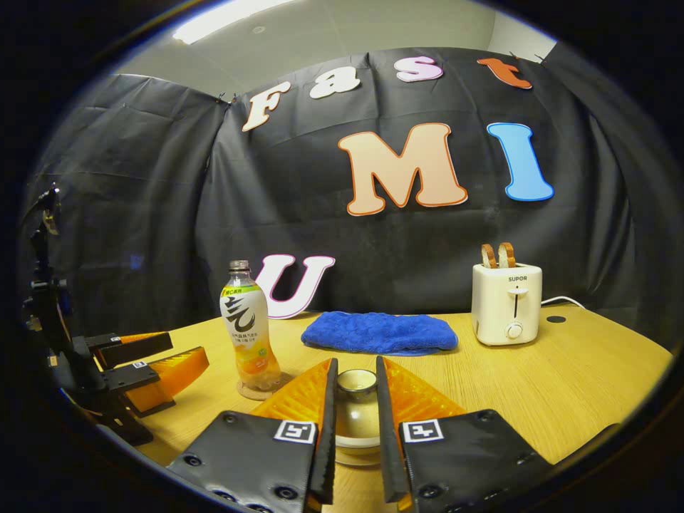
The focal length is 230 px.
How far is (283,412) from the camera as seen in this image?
0.074m

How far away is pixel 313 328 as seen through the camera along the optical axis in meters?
0.492

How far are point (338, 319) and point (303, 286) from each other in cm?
26.8

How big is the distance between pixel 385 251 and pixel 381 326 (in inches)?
12.53

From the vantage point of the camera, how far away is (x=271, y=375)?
10.84 inches

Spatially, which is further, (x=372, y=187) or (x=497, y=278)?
(x=372, y=187)

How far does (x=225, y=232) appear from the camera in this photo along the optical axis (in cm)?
97.9

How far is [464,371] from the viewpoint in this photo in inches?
11.08

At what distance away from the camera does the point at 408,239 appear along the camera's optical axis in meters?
0.683

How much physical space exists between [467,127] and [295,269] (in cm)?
86.5

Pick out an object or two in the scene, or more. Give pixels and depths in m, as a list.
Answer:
- folded blue towel (379, 332): 0.455 m
- cream boxy toaster (508, 303): 0.321 m
- teacup lid (356, 410): 0.097 m

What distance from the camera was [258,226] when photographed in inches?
36.42

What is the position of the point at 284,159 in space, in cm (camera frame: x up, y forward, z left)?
(46.5, 85.6, 24.8)

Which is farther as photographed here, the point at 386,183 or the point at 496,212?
the point at 386,183

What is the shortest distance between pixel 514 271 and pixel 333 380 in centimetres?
38.7

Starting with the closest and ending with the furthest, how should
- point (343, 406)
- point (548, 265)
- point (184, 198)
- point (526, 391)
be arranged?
point (343, 406) < point (526, 391) < point (548, 265) < point (184, 198)

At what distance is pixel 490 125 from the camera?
51.3cm

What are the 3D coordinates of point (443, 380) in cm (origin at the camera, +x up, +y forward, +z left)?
(-21.4, 27.2, -15.2)
